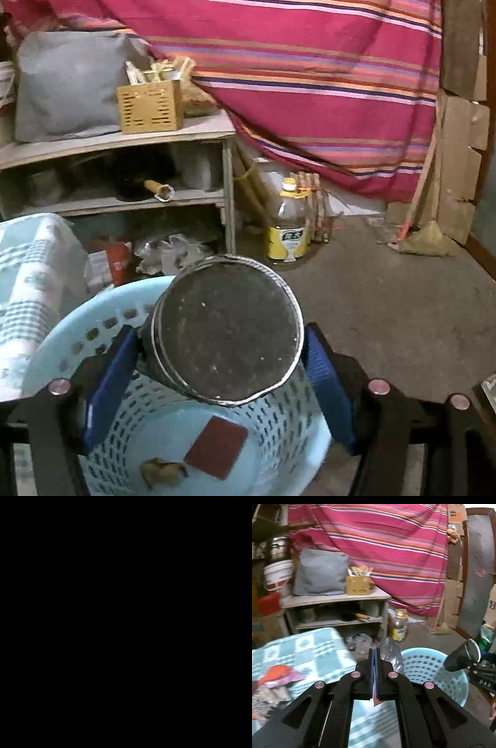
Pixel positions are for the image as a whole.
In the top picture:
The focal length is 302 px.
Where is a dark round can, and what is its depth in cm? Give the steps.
Location: (227, 332)
Endpoints: (159, 297), (296, 365)
Size in pixels = √((296 - 159)² + (365 - 297)²) = 153 px
True size ≈ 5.6 cm
Depth = focal length · true size / size in pixels = 302 · 5.6 / 153 = 11.1 cm
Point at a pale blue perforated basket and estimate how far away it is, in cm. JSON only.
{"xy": [54, 357], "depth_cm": 22.9}
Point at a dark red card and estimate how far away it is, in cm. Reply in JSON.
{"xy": [216, 448], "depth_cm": 35.2}
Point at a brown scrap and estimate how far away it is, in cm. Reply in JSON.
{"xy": [163, 472], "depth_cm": 31.1}
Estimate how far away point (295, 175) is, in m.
1.054
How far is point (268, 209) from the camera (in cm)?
107.8
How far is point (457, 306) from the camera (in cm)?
86.2
